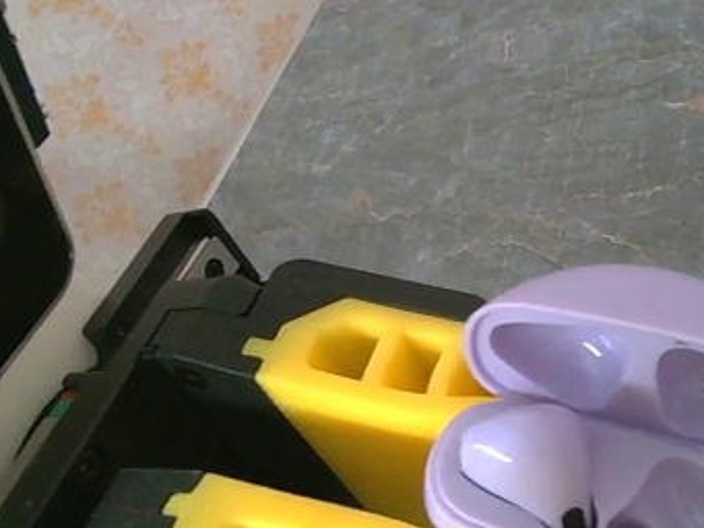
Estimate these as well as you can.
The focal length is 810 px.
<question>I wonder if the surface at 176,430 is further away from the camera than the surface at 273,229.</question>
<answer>no</answer>
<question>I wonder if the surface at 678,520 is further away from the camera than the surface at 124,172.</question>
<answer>no</answer>
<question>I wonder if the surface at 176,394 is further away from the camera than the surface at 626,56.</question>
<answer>no</answer>
